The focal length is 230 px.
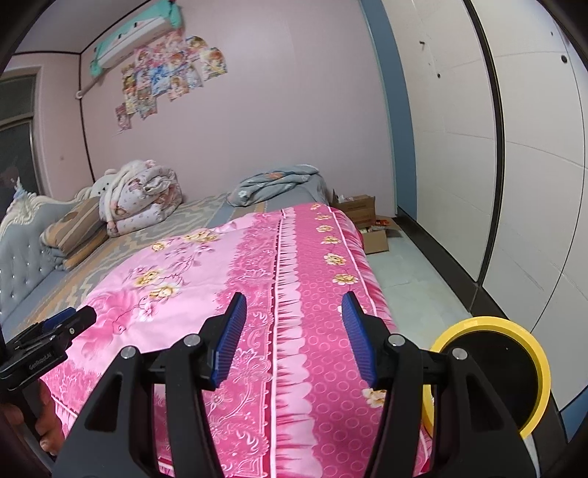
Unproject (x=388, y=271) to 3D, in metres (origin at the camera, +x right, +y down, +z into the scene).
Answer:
(0.590, 0.208, 1.339)

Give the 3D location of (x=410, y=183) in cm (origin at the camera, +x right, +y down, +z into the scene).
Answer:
(81.3, -39.3, 142.1)

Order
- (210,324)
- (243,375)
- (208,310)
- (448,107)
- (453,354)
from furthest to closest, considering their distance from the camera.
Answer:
(448,107)
(208,310)
(243,375)
(210,324)
(453,354)

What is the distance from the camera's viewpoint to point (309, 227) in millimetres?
701

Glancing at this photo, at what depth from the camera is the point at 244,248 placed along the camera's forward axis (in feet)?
2.149

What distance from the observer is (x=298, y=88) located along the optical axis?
1422mm

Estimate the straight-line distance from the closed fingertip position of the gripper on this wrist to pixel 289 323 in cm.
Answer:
26.4

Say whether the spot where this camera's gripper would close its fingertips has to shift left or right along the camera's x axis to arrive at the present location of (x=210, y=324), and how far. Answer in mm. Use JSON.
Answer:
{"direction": "left", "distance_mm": 37}

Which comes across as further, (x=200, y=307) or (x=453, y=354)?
(x=200, y=307)

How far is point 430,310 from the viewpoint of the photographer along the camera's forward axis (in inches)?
38.31

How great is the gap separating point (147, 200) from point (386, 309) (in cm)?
157.4

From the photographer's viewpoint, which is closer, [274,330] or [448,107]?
[274,330]

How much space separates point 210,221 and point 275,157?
811 mm

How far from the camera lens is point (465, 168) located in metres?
0.765

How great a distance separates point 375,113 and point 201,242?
153.8cm

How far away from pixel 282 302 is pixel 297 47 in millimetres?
1782

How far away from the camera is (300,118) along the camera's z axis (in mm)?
1535

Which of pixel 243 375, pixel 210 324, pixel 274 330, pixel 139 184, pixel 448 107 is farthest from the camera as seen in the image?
pixel 139 184

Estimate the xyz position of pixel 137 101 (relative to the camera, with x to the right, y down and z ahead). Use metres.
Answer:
(-1.439, -1.251, 1.395)

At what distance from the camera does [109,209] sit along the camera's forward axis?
1236 millimetres

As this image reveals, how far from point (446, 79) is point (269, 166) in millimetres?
1392

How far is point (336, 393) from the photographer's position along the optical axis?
0.233 metres

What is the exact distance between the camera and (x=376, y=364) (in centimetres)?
6.8

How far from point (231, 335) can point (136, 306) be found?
1.837 ft

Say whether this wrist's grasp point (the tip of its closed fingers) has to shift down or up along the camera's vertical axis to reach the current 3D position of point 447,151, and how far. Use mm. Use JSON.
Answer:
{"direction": "up", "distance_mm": 471}

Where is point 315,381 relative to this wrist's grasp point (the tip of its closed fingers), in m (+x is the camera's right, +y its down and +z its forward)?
(0.024, 0.149, 0.122)

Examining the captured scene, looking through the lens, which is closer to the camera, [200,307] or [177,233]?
[200,307]
